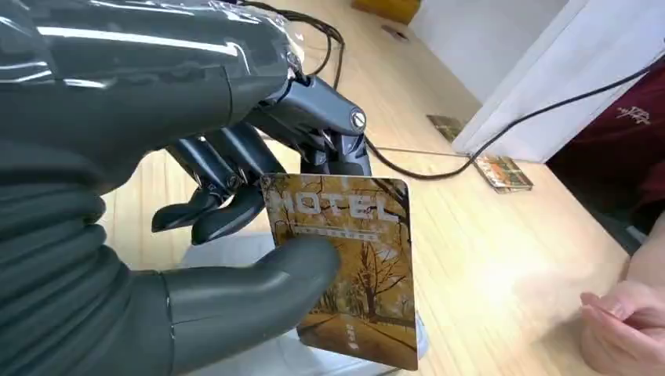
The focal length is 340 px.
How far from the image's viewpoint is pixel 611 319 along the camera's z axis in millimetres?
236

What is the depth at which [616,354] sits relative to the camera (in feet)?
0.78

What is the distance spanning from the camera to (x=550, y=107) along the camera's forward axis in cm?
40.7

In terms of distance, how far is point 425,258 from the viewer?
273 millimetres

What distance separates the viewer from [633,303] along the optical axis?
0.24m

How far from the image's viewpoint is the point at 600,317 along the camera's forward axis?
239 millimetres

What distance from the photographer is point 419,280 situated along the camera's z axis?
0.832 feet

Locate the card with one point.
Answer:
(345, 266)
